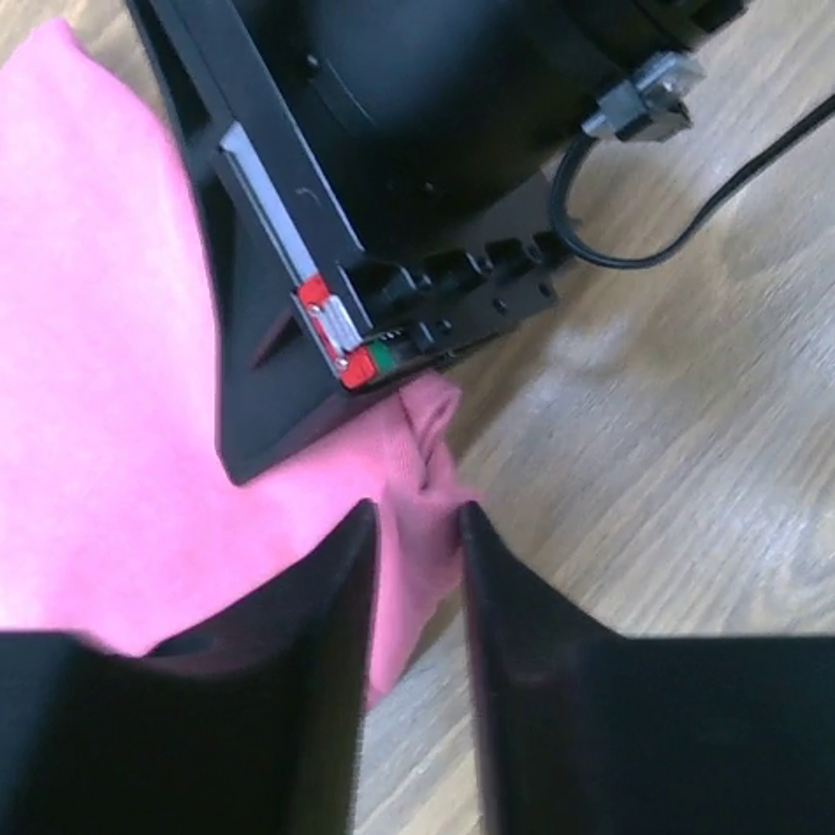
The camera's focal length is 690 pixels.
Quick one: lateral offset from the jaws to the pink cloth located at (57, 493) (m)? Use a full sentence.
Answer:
In the left-right direction, the pink cloth located at (57, 493) is displaced from the claw by 0.103 meters left.
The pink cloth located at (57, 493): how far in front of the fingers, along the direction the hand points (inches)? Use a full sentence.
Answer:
The forward distance from the fingertips along the gripper's axis to the pink cloth located at (57, 493) is 1.1 inches.
